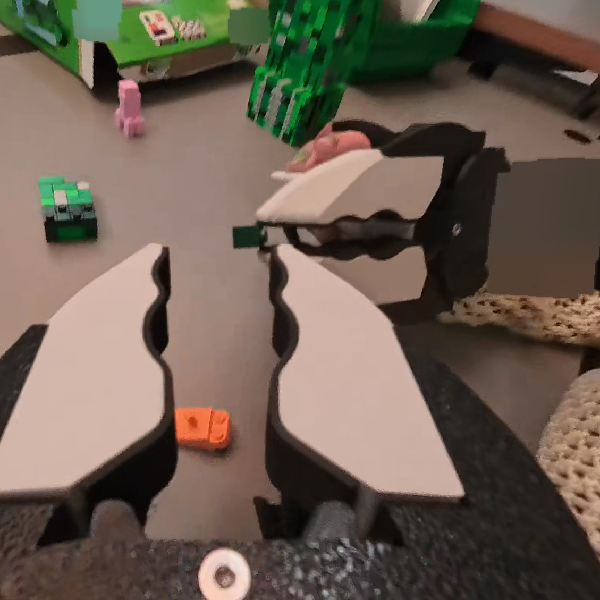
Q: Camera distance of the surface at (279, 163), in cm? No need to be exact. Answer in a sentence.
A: The camera is separated from the surface at (279, 163) by 39 centimeters.
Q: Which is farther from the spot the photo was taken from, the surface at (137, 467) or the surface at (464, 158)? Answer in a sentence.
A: Comparing how far the surface at (137, 467) and the surface at (464, 158) are from the camera, the farther is the surface at (464, 158).
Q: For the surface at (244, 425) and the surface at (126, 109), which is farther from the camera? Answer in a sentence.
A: In terms of distance to the camera, between the surface at (244, 425) and the surface at (126, 109) the larger belongs to the surface at (126, 109).
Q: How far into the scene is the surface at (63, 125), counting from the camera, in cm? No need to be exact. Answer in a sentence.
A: In camera coordinates, the surface at (63, 125) has a depth of 33 centimeters.
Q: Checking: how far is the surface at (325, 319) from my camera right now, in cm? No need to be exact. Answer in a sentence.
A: The surface at (325, 319) lies at roughly 10 centimeters from the camera.
